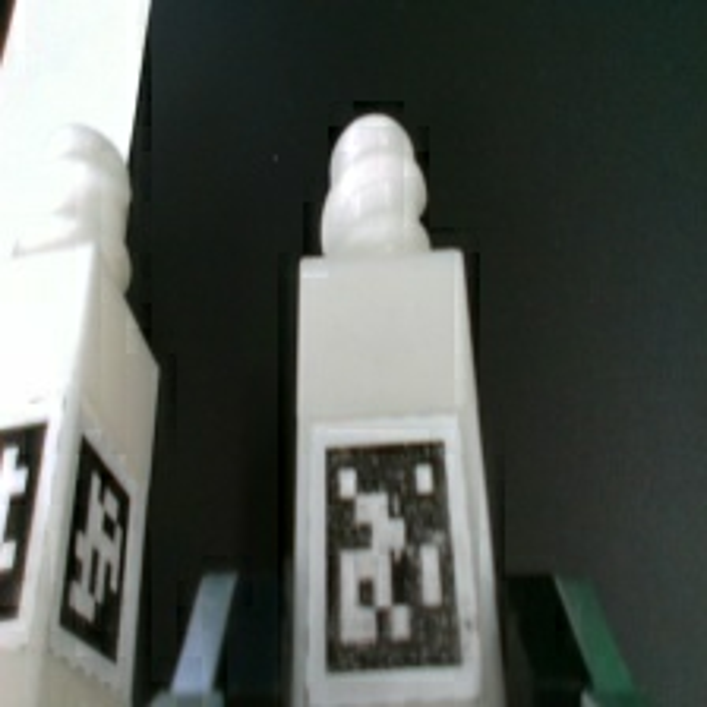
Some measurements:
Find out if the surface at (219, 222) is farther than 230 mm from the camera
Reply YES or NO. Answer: NO
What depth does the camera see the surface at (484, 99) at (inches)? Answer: Roughly 5.7 in from the viewpoint.
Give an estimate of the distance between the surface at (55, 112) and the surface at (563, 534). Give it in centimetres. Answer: Just about 16.3 cm.
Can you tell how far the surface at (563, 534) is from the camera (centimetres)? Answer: Maybe 10.7 cm.
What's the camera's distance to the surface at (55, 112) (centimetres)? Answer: That's 15.9 cm.
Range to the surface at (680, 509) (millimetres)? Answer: About 106 mm from the camera.
